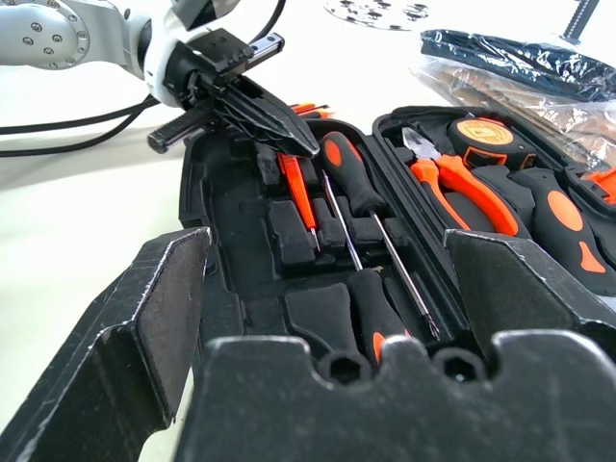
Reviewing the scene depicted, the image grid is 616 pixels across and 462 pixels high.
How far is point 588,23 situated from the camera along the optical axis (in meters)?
0.746

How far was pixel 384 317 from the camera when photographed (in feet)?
0.632

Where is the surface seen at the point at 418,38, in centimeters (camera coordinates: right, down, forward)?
(17.4, -28.6, 56.0)

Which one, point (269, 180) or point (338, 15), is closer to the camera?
point (269, 180)

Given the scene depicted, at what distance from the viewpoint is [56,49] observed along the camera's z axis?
268mm

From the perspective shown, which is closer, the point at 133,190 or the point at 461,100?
the point at 133,190

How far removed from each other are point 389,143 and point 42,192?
0.874ft

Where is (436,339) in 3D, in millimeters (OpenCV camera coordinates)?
(70, 56, 195)

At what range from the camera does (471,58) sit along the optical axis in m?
0.416

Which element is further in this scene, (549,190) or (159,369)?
(549,190)

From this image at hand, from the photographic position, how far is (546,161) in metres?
0.297

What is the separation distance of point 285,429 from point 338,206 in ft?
0.734

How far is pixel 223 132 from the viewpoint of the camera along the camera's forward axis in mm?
295

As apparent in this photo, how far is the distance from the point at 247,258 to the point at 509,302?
0.586 feet

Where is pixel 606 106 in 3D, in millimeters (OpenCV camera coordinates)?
(295, -120, 360)

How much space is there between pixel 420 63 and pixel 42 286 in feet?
1.484

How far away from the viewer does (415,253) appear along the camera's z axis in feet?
0.749

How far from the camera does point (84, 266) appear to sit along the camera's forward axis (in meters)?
0.234

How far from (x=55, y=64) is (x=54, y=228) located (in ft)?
0.411

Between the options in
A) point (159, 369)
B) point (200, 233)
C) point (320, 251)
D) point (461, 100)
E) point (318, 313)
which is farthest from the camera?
point (461, 100)

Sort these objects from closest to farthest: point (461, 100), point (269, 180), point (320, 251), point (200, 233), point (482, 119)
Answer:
point (200, 233), point (320, 251), point (269, 180), point (482, 119), point (461, 100)

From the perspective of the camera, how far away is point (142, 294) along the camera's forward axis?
6.2 cm

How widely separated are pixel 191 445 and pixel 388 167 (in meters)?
0.261
